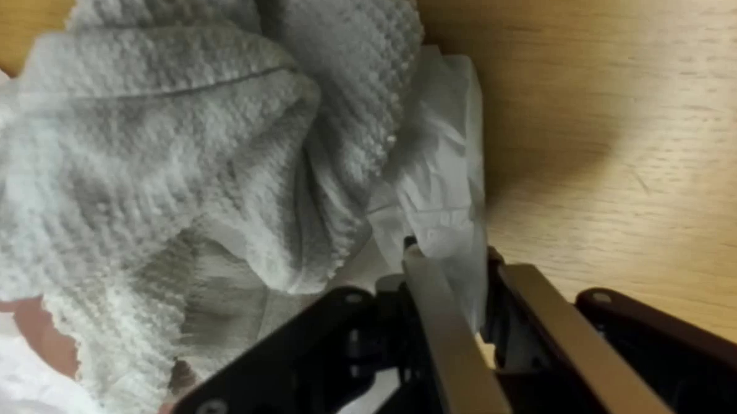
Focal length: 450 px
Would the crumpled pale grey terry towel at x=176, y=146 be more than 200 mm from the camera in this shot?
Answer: nope
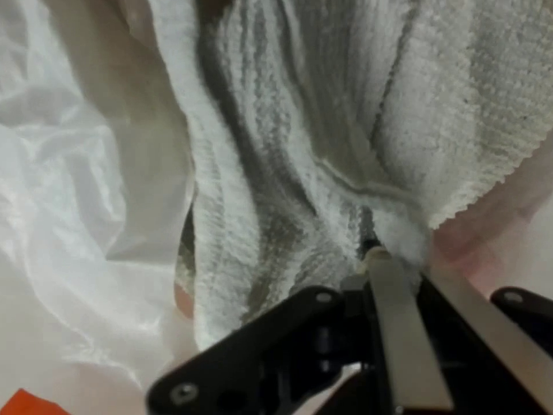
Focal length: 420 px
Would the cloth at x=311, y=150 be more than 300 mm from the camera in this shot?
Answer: nope
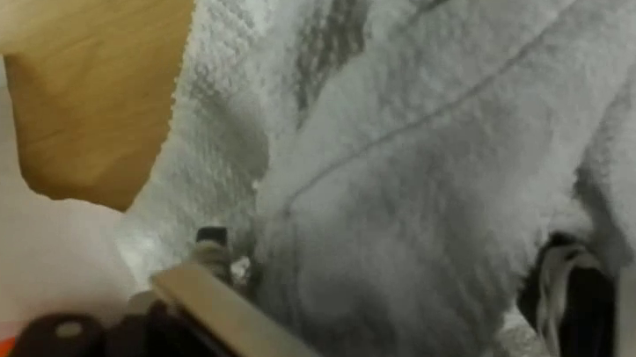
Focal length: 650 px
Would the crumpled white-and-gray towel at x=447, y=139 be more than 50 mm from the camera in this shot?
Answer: yep
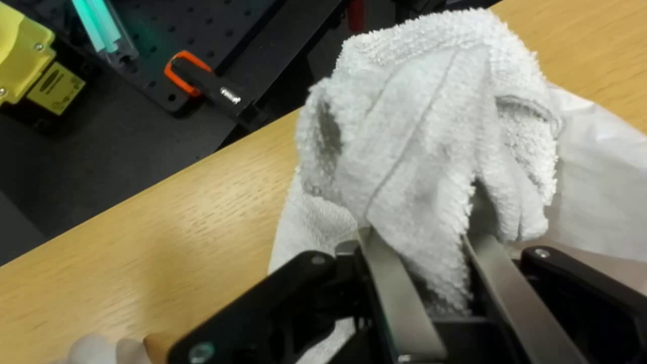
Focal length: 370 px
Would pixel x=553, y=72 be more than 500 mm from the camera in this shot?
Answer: nope
